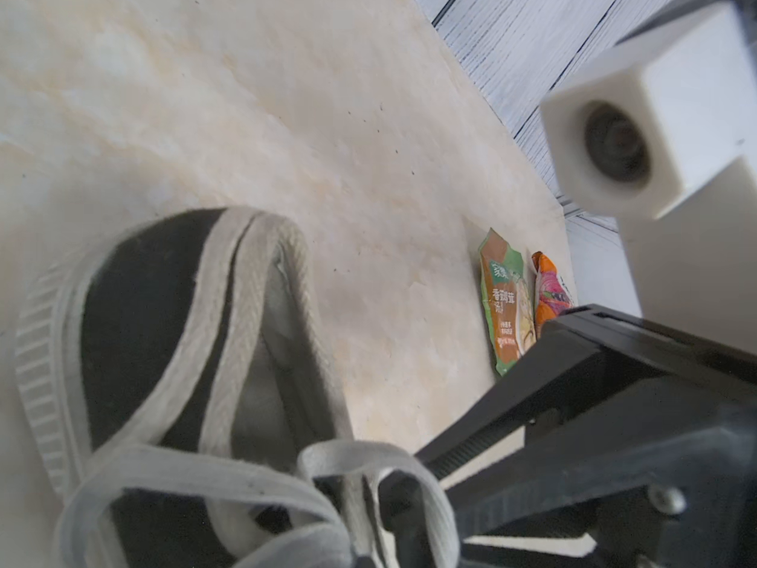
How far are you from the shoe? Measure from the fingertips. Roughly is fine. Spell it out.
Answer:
five centimetres
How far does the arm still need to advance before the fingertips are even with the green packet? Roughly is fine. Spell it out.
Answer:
twenty-nine centimetres
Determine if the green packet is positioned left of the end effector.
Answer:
no
